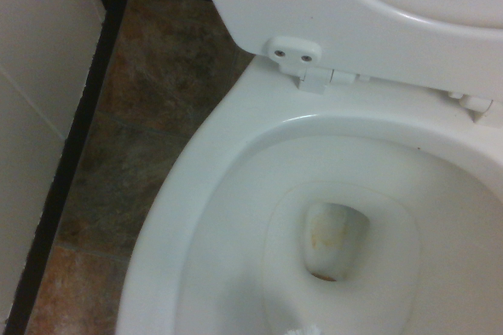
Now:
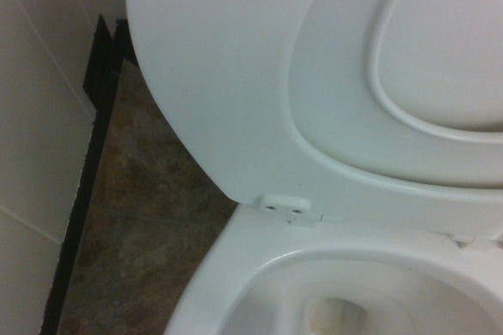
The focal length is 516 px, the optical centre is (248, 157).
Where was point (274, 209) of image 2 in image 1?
[283, 55]
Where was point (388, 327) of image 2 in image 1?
[391, 235]
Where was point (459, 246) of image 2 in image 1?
[473, 119]
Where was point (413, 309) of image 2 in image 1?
[418, 212]
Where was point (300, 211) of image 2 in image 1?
[310, 59]
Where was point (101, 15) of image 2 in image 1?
out of view
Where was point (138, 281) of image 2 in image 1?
[140, 192]
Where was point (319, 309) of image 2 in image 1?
[321, 220]
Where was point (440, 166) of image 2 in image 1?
out of view
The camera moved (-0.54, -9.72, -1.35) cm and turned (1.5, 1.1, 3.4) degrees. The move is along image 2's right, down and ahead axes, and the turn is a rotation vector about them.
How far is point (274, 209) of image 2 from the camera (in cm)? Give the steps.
In image 1: (283, 55)
Lens distortion: small
Corrected for the turn = (283, 55) rotated by (-1.5, -1.1, -3.4) degrees = (267, 67)
Parallax in y = 67 - 209 = -142 px
Pixels from centre = 67 - 157 = -90 px
Depth = (focal length * move down - pixels from centre * move ahead) / parallax = (516 * (-9.72) - (-90) * (-1.35)) / (-142) = (-5015.52 - 121.5) / (-142) = -5137.02 / (-142) = 36.2 cm
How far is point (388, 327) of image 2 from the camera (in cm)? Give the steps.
In image 1: (391, 235)
Lens distortion: small
Corrected for the turn = (391, 235) rotated by (-1.5, -1.1, -3.4) degrees = (386, 240)
Parallax in y = 240 - 327 = -87 px
Pixels from centre = 240 - 157 = 83 px
Depth = (focal length * move down - pixels from centre * move ahead) / parallax = (516 * (-9.72) - 83 * (-1.35)) / (-87) = (-5015.52 - (-112.05)) / (-87) = -4903.47 / (-87) = 56.4 cm
